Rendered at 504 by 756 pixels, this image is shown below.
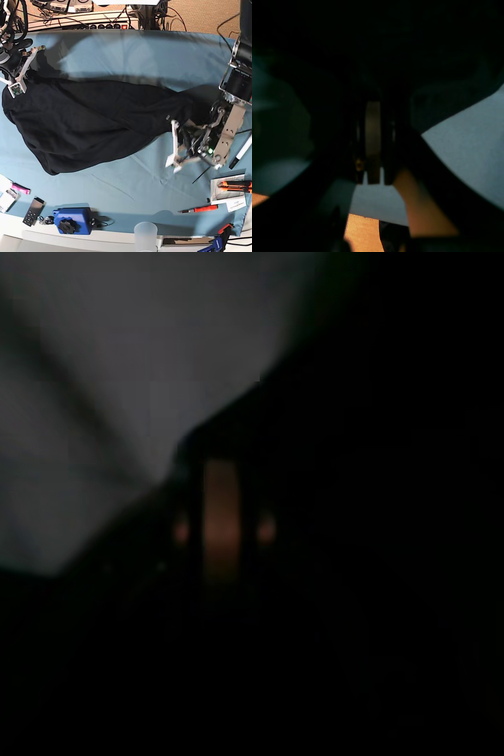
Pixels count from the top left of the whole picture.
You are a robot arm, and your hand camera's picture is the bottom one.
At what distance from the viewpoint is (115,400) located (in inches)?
4.32

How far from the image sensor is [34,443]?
0.112 metres

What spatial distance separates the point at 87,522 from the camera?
0.122 meters

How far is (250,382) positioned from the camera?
0.369 ft

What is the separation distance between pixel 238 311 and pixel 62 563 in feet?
0.264

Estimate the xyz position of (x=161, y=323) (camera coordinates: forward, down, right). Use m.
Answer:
(0.104, -0.040, -0.021)

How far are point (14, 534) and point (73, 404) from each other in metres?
0.040

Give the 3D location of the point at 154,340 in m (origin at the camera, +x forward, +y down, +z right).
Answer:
(0.105, -0.037, -0.022)

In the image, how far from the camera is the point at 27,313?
0.325 feet

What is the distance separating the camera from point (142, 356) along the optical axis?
107 mm

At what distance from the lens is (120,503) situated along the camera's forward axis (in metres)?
0.121

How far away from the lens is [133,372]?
4.24 inches

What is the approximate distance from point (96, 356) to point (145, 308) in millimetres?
15

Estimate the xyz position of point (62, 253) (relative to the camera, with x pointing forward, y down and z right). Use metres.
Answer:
(0.096, -0.051, -0.039)

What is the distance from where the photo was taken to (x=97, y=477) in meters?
0.117

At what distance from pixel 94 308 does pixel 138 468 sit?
0.038m

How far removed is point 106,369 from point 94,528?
0.138ft
